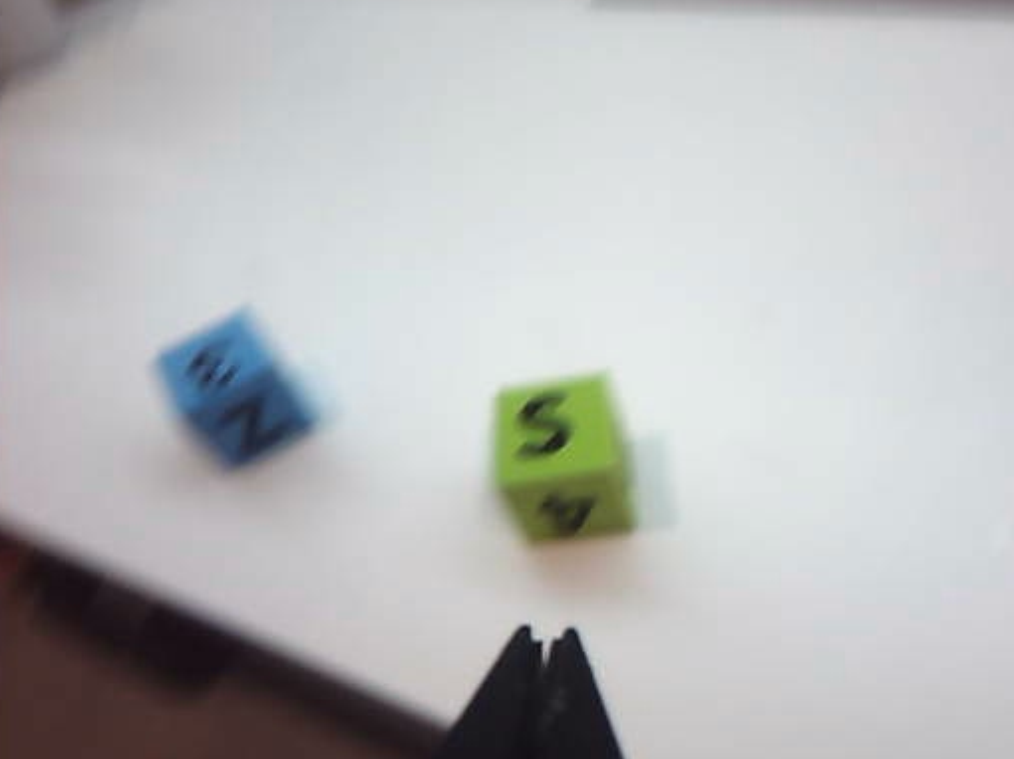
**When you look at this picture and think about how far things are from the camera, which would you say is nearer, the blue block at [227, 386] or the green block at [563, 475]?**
the green block

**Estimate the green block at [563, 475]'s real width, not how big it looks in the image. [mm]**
53 millimetres

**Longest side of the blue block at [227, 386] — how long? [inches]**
2.7 inches

